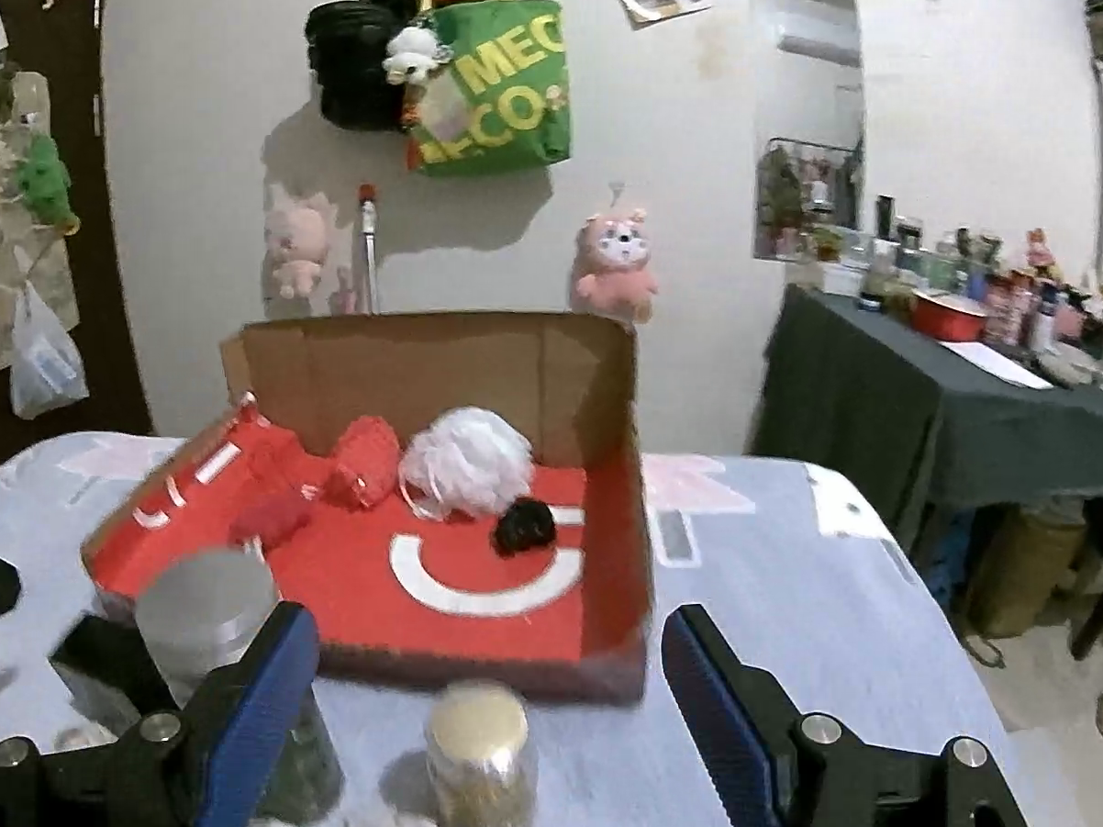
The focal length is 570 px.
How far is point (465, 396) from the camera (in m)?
0.48
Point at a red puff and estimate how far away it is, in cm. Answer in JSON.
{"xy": [365, 455], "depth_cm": 44.2}
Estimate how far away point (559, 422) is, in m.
0.48
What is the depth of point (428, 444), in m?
0.45
